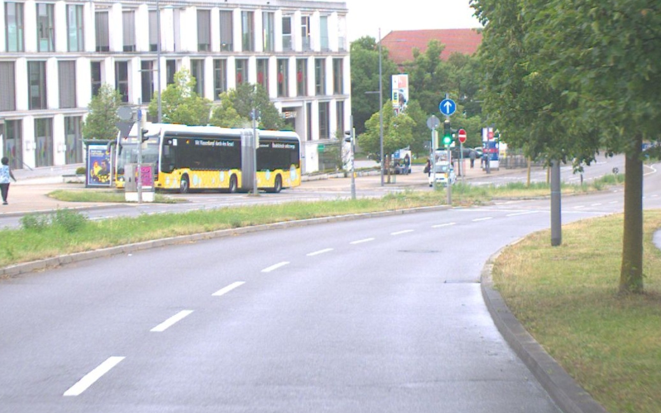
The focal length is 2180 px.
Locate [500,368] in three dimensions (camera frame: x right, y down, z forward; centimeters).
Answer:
(135, 128, 1726)

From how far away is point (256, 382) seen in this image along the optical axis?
51.8 feet

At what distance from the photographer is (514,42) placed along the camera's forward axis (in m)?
21.0

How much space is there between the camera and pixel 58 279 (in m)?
29.3

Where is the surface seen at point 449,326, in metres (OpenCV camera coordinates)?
(1.19, 1.19, 21.79)

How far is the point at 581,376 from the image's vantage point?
50.6ft

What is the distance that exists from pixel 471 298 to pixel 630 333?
752cm

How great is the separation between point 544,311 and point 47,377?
7252mm

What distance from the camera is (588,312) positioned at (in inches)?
856

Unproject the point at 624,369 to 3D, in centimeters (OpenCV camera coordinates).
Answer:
(213, 117, 1581)

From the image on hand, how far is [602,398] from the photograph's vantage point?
14.0 m

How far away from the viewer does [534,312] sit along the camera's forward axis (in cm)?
2208

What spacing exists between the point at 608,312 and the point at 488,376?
499cm

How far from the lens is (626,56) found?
12.6 meters

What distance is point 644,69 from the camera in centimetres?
1242
